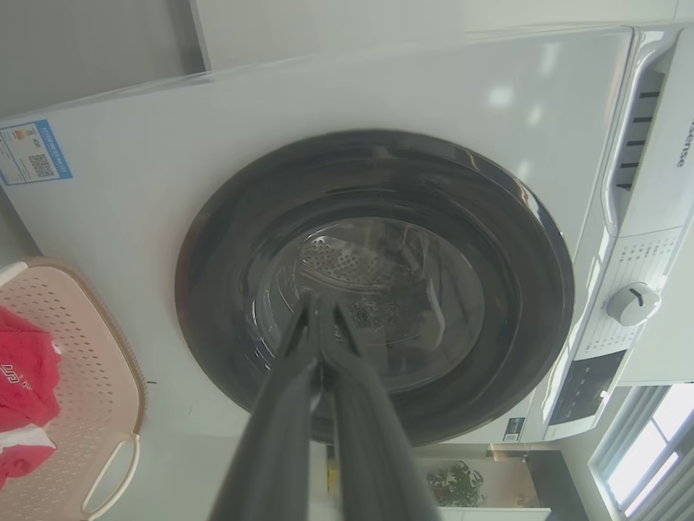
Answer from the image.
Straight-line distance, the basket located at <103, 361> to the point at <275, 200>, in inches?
Estimated: 14.1in.

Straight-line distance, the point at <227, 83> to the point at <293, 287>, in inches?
Estimated: 10.5in.

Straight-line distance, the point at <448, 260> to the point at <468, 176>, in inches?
Estimated: 4.8in.

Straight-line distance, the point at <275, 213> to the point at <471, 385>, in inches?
Estimated: 13.5in.

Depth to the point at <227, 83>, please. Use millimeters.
339mm.

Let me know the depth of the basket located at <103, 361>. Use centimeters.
Roughly 47.3cm from the viewpoint.

